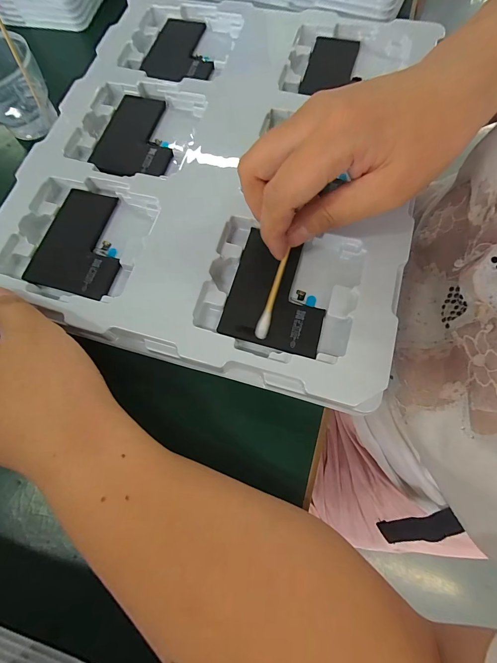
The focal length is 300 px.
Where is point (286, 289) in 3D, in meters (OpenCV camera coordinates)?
(0.024, -0.027, 0.192)

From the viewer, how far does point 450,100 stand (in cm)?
13.8

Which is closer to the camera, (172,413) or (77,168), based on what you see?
(172,413)

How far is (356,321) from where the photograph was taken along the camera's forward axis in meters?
0.175

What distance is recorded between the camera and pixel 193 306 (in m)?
0.185

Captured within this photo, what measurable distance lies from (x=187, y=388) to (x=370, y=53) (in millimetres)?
311

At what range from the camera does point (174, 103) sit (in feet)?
0.817

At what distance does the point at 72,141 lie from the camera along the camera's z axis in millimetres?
235

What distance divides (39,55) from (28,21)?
2.7cm

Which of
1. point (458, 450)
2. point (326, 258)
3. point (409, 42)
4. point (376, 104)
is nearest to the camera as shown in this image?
point (376, 104)

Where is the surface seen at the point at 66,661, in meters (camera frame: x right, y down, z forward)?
(-0.090, 0.164, 0.151)

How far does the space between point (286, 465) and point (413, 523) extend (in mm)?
158

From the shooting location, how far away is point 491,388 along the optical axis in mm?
156

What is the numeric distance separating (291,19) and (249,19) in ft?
0.122

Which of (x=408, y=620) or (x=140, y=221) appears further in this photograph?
(x=140, y=221)

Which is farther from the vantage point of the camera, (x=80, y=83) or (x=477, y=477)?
(x=80, y=83)

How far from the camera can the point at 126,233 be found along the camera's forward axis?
0.702ft

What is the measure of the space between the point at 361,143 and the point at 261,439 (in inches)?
6.38

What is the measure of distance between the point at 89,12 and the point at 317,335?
1.338 feet

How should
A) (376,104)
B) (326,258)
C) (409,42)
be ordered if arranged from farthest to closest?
1. (409,42)
2. (326,258)
3. (376,104)

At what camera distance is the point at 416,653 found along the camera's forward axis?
0.405ft

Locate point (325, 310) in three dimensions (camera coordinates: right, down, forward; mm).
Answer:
(47, -13, 188)

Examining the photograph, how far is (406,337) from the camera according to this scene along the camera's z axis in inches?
8.79
